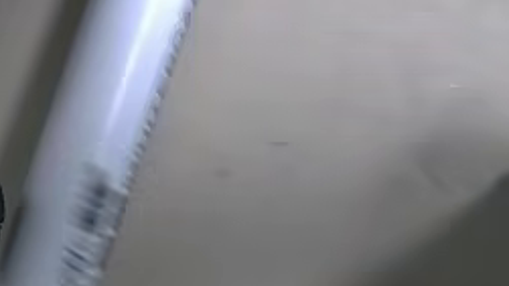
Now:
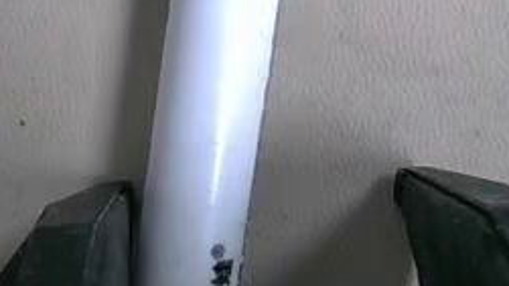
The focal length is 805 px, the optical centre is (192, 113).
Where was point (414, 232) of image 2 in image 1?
on the gripper
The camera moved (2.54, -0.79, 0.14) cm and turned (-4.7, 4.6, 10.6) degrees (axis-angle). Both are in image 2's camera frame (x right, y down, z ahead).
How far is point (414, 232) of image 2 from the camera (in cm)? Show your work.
In image 1: it moves with the camera, so can't triangulate
Depth ≈ 10.3 cm
